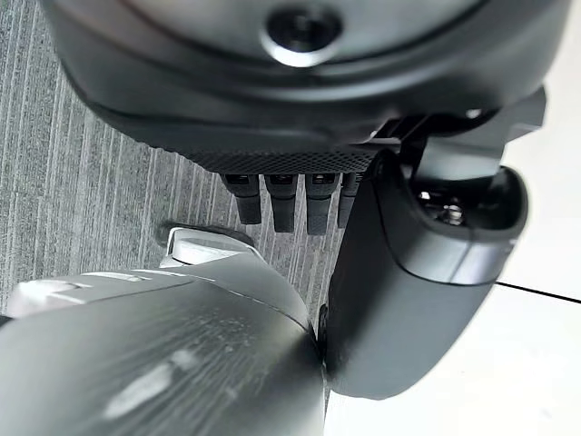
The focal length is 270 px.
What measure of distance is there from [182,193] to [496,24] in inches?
21.71

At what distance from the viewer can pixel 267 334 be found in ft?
0.347

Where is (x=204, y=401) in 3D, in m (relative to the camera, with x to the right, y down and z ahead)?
(-0.026, 0.045, 0.072)

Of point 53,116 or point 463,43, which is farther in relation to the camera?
point 53,116

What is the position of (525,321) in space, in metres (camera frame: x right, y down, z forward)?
(0.242, 0.100, 0.298)

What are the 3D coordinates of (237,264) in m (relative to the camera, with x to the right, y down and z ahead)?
(-0.035, 0.019, 0.146)

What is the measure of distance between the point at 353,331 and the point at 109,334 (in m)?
0.070

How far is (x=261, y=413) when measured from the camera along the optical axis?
3.13 inches

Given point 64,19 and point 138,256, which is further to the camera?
point 138,256

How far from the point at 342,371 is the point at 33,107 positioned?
2.053ft

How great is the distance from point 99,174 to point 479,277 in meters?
0.590

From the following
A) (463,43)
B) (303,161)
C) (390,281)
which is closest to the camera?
(463,43)

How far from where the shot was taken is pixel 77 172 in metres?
0.475

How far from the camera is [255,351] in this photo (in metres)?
0.095

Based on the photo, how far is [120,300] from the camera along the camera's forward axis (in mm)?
90

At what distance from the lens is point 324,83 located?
4.9 cm

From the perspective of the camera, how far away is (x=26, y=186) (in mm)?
457

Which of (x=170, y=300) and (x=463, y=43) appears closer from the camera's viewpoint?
(x=463, y=43)

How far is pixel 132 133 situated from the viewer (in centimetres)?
6.3

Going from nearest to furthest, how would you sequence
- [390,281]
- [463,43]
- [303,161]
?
1. [463,43]
2. [390,281]
3. [303,161]

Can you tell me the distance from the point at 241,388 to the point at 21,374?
0.052m

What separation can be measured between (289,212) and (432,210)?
123 millimetres

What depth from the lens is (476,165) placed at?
60mm
